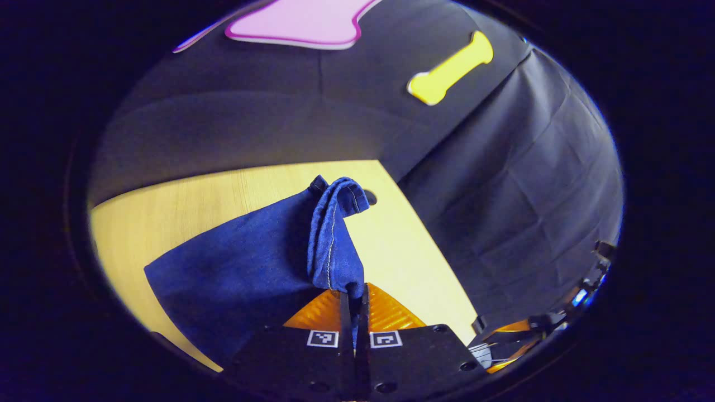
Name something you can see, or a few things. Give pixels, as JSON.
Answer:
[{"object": "jeans", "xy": [246, 273]}, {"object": "wooden table", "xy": [391, 245]}]

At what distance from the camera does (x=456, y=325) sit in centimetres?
26.2

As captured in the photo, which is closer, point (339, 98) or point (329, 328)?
point (329, 328)

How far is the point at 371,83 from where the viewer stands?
0.663ft

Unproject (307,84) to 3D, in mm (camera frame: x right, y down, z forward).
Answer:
(-61, -167, 166)

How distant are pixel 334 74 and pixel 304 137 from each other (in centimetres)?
13.1

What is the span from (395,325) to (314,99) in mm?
274

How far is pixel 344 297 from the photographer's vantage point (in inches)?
4.20

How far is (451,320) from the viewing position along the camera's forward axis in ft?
0.878

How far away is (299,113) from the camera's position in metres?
0.212

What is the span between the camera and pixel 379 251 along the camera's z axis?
12.00 inches

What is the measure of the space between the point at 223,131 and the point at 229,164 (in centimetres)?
7.7

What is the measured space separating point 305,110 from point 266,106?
0.190 ft

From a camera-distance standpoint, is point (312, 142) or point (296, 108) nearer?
point (296, 108)

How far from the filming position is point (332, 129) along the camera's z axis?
278 millimetres

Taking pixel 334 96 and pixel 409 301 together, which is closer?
pixel 334 96

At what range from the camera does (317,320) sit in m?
0.075

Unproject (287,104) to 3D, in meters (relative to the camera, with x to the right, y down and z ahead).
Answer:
(-0.091, -0.147, 0.187)
